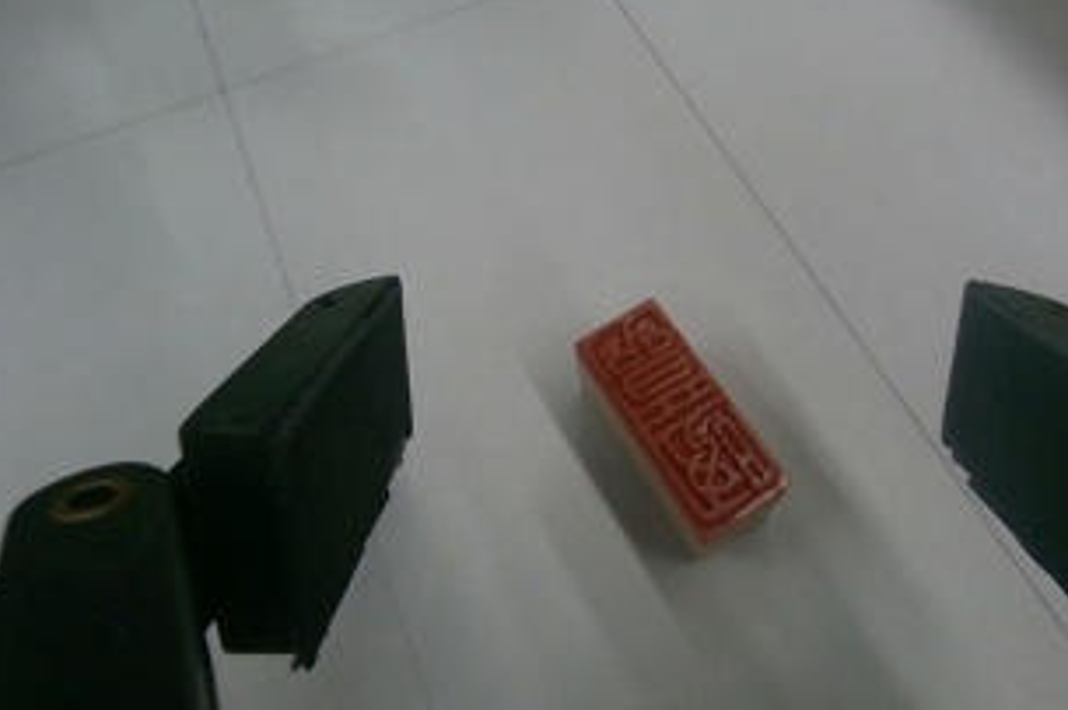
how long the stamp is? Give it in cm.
3.5 centimeters
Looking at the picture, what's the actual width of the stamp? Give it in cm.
1.5 centimeters
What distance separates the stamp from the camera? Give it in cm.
11.1 centimeters
